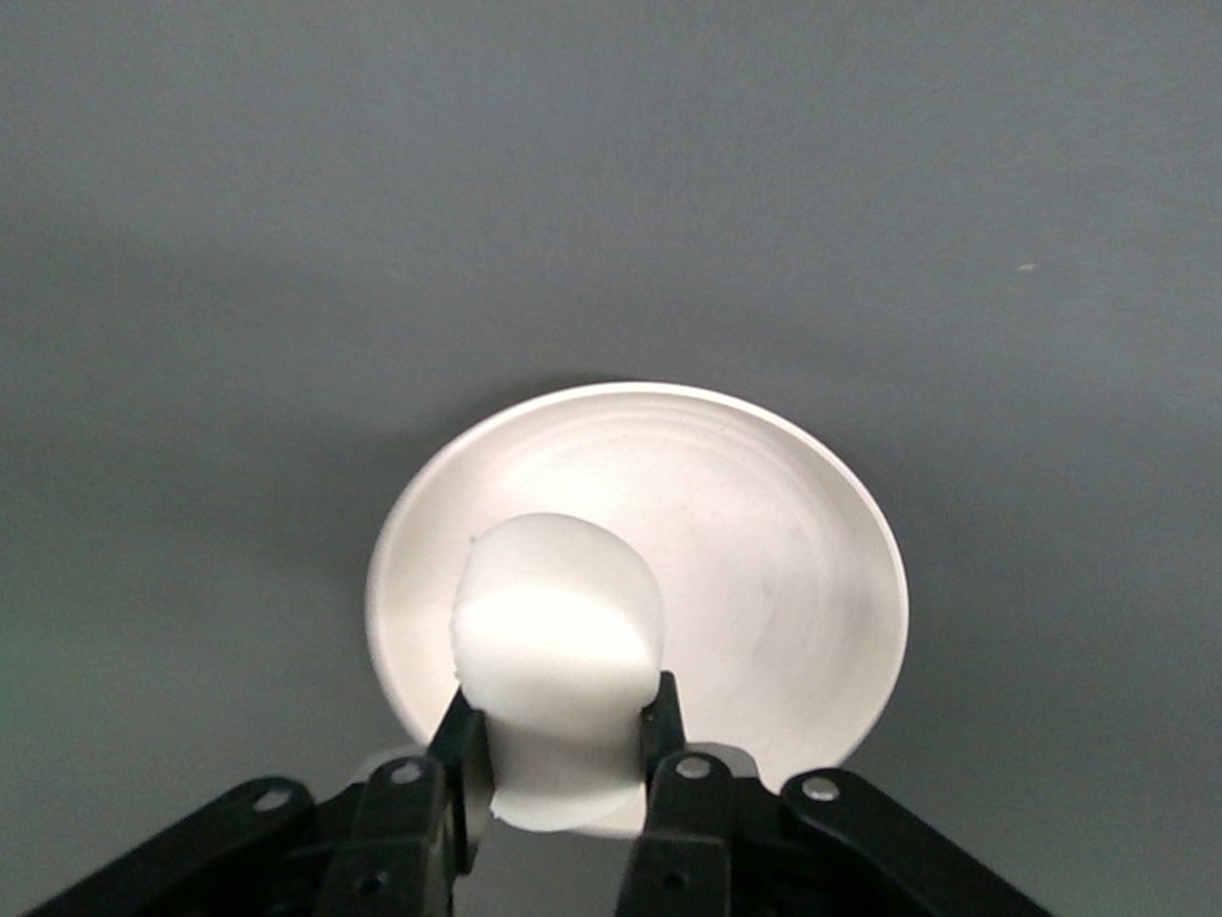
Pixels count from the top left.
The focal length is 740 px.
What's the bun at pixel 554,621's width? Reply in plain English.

1.6 in, roughly.

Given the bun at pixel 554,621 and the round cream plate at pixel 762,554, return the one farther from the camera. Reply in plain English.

It would be the round cream plate.

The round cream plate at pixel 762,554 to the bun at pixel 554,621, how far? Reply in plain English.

Around 6.2 in.

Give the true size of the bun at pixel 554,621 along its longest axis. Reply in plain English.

Approximately 2.6 in.

